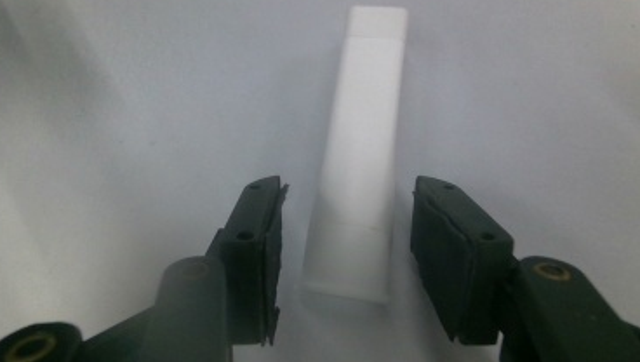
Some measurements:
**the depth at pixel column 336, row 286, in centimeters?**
About 9.4 centimeters

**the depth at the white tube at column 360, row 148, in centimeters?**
About 10.5 centimeters

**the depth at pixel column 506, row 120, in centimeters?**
About 12.4 centimeters

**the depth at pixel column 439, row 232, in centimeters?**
About 8.2 centimeters

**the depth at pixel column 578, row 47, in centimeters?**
About 12.6 centimeters

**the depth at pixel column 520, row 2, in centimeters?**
About 13.3 centimeters

